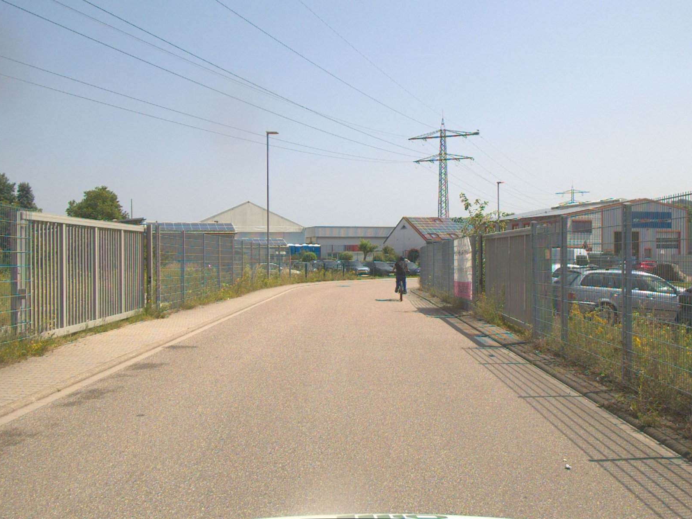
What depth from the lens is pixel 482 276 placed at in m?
18.9

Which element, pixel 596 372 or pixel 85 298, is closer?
pixel 596 372

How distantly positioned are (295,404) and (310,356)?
3.43 meters

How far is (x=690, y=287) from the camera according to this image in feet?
21.8

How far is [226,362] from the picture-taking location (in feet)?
32.6

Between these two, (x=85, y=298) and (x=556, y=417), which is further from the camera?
(x=85, y=298)

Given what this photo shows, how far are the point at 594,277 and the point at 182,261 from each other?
12.7m

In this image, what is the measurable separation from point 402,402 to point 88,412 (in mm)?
3161

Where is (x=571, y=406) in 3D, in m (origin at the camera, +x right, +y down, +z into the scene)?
(2.36, 1.47, 7.29)

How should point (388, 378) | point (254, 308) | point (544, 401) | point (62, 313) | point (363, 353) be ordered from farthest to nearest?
point (254, 308), point (62, 313), point (363, 353), point (388, 378), point (544, 401)

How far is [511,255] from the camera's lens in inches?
620

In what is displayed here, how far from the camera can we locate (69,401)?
23.7ft

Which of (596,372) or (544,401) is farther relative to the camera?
(596,372)

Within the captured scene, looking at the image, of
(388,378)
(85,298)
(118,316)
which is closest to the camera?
(388,378)

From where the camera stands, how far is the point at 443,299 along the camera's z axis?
83.3ft

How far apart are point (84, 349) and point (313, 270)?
112 ft

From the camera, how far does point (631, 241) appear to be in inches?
320

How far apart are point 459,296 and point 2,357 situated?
49.3 ft

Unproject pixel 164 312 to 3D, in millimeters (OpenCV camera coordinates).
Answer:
(-4253, 1171, 16390)

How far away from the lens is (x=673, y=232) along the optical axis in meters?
7.03

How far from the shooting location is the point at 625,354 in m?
7.78

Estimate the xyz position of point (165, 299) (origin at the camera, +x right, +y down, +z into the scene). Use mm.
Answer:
(-4517, 961, 17546)

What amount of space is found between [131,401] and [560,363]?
586 centimetres
